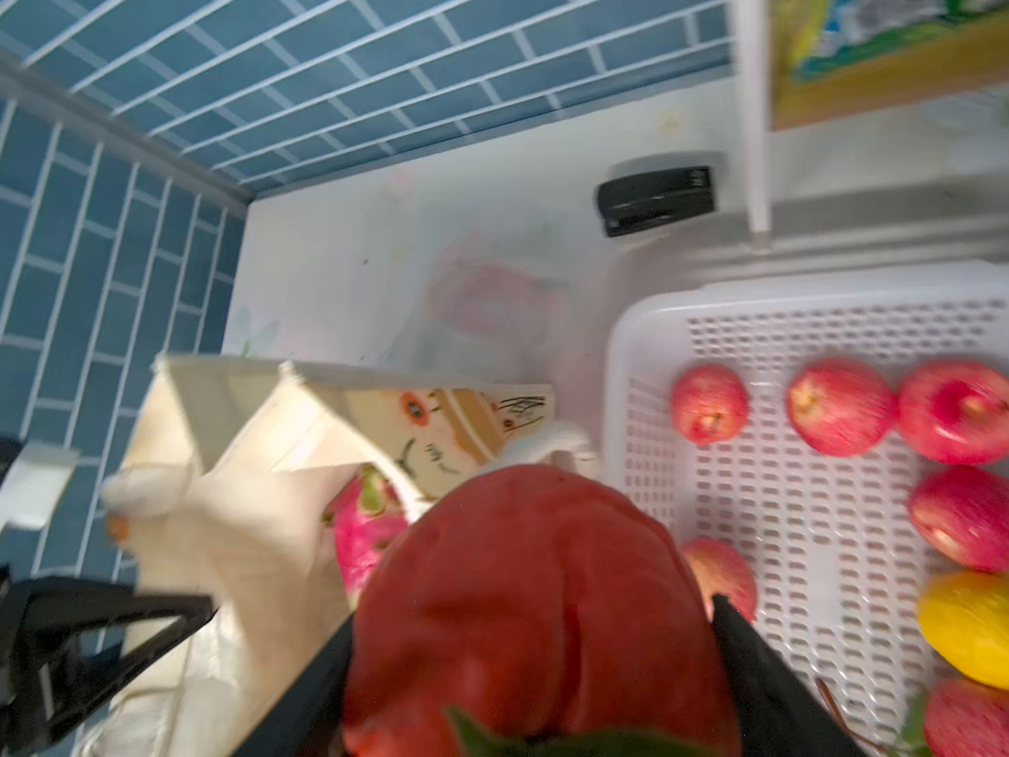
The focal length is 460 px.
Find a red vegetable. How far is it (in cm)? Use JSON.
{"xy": [531, 609], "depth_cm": 7.0}
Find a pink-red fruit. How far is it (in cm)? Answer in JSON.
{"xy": [970, 509], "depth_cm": 26.0}
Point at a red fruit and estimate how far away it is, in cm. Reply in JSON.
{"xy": [961, 403], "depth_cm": 27.3}
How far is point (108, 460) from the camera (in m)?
0.620
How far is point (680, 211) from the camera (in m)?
0.417
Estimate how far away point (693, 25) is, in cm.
42.9
